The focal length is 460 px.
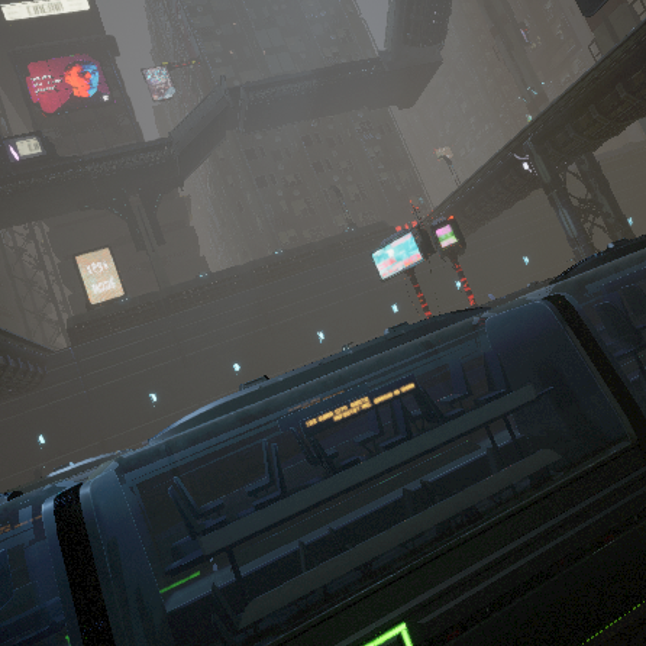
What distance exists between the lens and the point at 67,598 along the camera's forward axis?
552 centimetres

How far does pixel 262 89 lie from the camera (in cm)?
3553

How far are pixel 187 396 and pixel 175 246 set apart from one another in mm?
17440

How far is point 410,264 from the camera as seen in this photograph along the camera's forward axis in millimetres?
20691

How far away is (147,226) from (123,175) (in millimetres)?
3898

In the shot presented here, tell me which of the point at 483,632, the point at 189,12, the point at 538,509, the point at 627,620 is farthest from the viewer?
the point at 189,12

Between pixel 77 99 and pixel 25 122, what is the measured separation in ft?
70.2

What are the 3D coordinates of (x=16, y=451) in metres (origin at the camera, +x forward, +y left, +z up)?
(26.64, 17.84, -7.43)

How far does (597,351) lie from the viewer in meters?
8.16

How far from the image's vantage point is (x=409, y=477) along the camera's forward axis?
917 cm

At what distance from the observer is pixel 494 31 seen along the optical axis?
47411 mm

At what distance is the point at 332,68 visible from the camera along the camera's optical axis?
36823 millimetres

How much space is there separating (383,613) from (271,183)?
4207cm

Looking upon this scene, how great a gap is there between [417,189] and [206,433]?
113ft

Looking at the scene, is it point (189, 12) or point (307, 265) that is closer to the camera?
point (307, 265)

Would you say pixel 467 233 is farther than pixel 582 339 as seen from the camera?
Yes

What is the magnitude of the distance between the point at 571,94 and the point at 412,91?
988 inches

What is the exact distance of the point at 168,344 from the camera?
1168 inches

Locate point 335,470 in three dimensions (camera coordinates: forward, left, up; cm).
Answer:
(689, -17, -216)

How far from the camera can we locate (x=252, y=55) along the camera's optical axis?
1889 inches

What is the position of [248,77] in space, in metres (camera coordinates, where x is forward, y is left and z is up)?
(47.43, 7.79, 25.59)

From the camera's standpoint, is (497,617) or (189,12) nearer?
(497,617)

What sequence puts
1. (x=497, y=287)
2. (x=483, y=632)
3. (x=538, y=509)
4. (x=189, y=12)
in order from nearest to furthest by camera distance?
(x=483, y=632) → (x=538, y=509) → (x=497, y=287) → (x=189, y=12)
